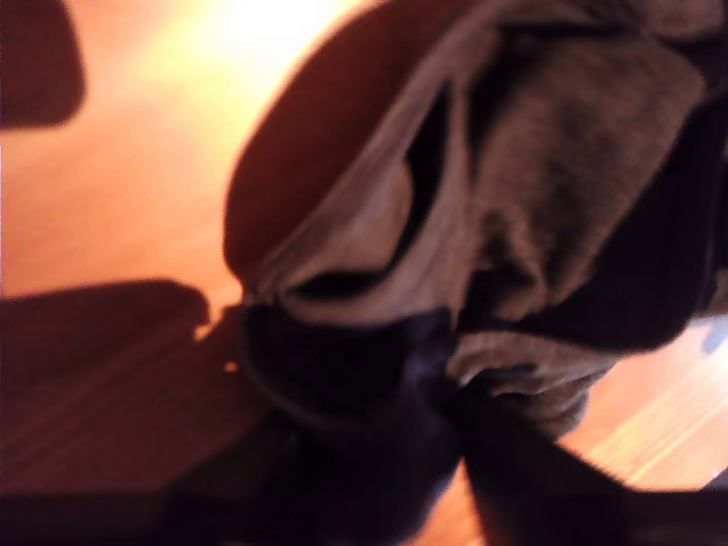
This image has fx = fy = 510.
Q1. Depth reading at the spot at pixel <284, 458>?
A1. 3.7in.

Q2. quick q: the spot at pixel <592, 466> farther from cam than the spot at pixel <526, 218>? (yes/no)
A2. No.

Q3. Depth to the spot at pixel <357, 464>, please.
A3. 4.1in.

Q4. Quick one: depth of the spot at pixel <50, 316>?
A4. 4.0in.

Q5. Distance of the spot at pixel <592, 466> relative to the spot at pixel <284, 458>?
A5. 2.1in.

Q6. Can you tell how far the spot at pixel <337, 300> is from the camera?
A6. 3.9in.

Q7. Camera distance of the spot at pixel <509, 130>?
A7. 4.2in.

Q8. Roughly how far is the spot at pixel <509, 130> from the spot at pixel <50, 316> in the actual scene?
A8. 3.9in.

